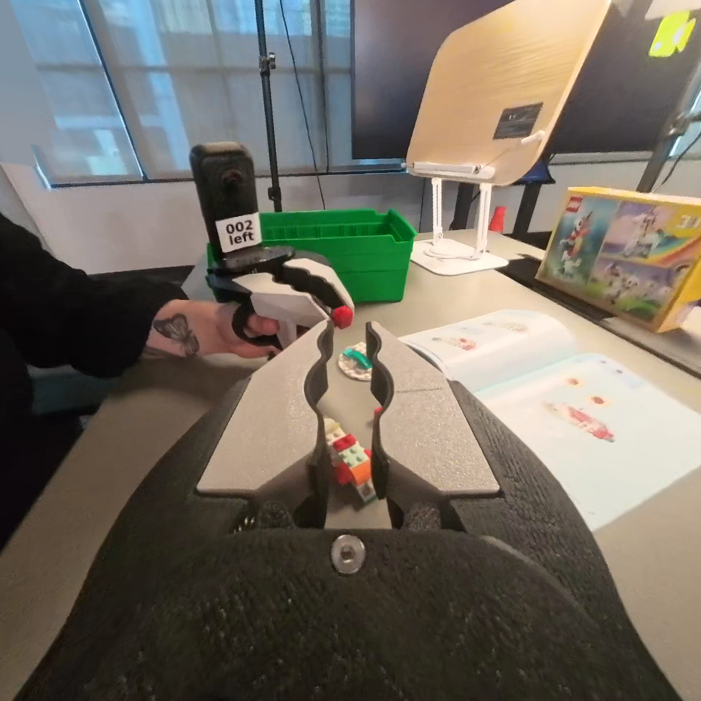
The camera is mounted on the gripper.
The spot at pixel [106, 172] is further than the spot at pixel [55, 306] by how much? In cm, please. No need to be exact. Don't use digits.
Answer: Two hundred five centimetres.
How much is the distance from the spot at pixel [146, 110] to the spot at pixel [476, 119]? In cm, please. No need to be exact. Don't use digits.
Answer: Two hundred eighty-one centimetres.
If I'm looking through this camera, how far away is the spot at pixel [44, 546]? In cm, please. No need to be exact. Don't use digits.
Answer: Eighteen centimetres.
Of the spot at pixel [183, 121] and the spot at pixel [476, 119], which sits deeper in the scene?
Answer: The spot at pixel [183, 121].
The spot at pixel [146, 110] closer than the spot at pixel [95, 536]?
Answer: No.
